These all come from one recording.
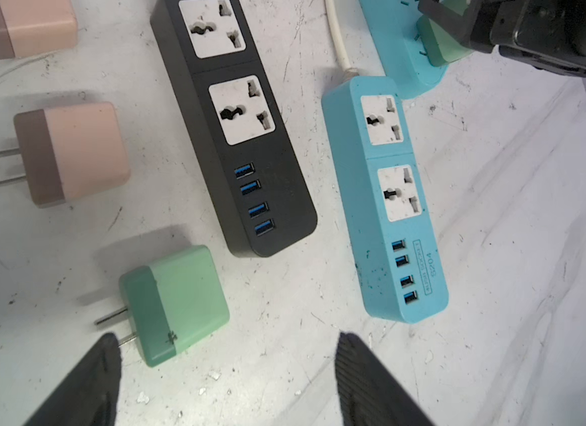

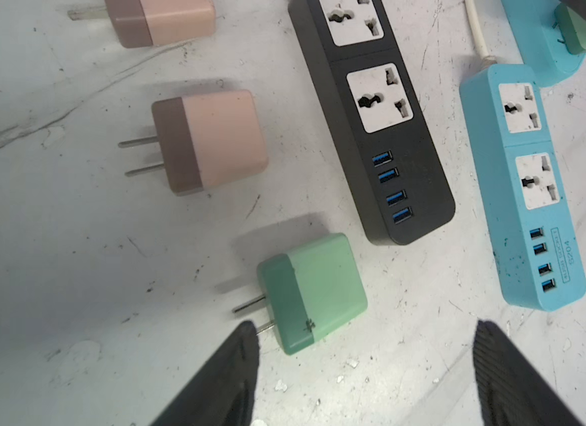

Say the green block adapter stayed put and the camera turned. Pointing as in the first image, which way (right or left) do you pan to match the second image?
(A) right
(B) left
(B) left
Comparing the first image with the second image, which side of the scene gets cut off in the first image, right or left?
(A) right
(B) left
(B) left
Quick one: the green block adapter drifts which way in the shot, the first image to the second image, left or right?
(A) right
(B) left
(A) right
